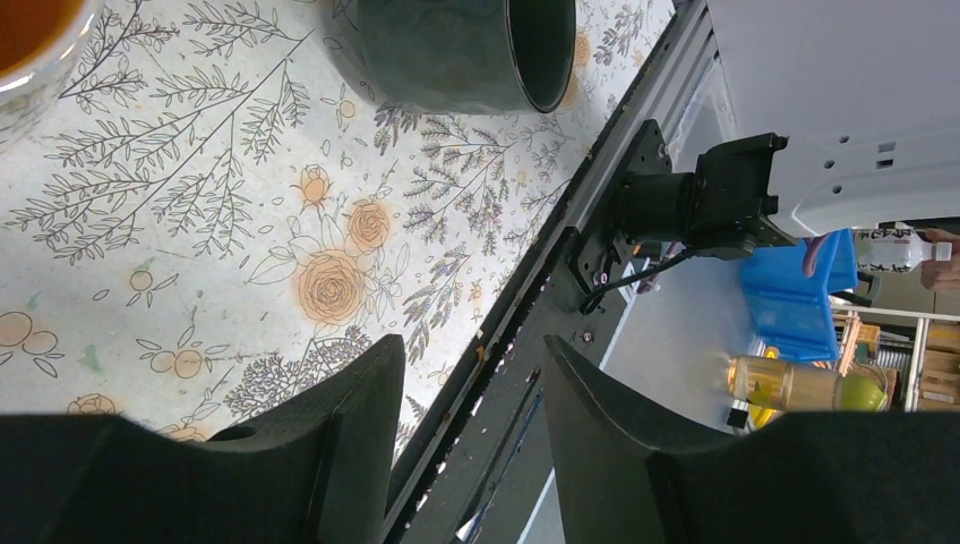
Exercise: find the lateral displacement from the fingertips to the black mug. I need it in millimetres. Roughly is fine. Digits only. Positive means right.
-6

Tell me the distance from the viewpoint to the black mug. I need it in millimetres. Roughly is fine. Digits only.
218

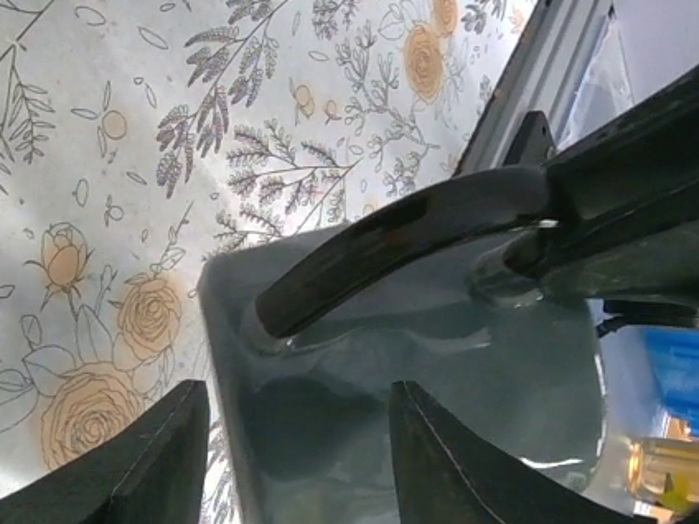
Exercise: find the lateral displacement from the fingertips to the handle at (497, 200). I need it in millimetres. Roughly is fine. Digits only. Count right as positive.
38

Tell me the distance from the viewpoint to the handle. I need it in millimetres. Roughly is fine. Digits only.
139

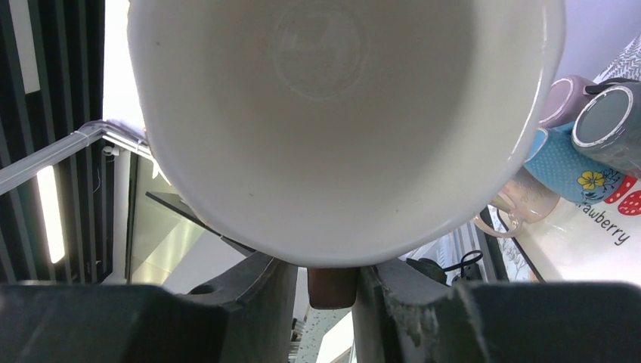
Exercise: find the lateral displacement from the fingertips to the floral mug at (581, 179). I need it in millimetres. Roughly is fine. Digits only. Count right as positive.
322

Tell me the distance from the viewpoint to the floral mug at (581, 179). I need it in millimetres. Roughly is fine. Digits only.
402

